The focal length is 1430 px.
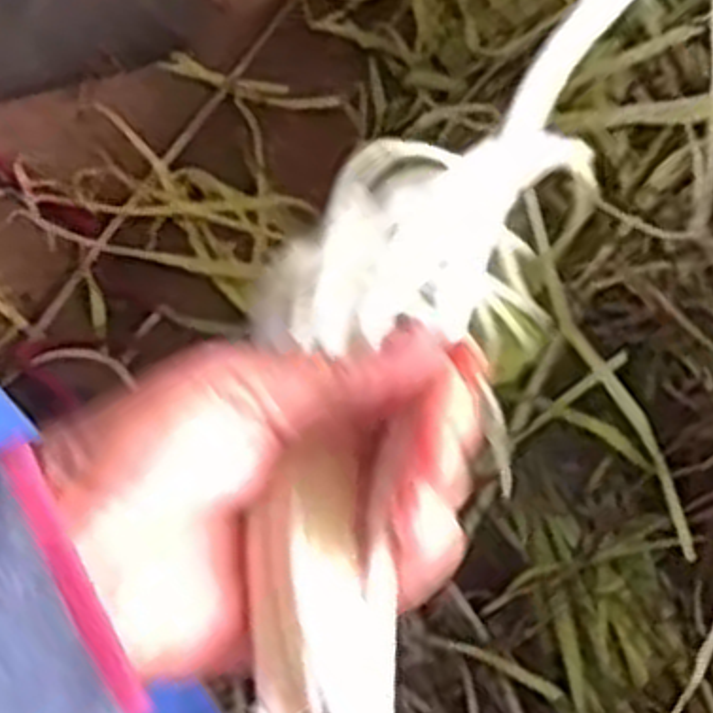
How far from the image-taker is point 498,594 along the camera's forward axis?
655mm

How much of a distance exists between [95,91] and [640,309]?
0.387 meters

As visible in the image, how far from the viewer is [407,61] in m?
0.839

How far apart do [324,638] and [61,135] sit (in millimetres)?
551

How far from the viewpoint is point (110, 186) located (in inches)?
31.90

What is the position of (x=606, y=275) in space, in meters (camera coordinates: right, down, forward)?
(0.108, -0.035, 0.620)

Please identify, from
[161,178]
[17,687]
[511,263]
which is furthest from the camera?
[161,178]

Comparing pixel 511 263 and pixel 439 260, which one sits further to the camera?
pixel 511 263

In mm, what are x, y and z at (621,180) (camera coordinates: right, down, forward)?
(116, -76, 627)

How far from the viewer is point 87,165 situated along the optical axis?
0.824 m

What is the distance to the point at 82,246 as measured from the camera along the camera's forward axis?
81.2cm

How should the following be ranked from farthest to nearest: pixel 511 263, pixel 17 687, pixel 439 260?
1. pixel 511 263
2. pixel 439 260
3. pixel 17 687

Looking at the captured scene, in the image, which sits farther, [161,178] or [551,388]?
[161,178]

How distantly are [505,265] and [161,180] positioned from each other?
12.62 inches

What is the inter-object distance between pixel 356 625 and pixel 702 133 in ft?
0.990

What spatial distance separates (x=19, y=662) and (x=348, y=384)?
0.348 feet

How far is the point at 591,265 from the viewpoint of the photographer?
62.4 cm

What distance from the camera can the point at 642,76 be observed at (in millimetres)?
628

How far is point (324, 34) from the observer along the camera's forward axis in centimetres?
86.0

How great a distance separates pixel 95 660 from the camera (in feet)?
1.147

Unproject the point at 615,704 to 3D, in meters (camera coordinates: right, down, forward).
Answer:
(0.113, 0.152, 0.616)

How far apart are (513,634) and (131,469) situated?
1.087 feet
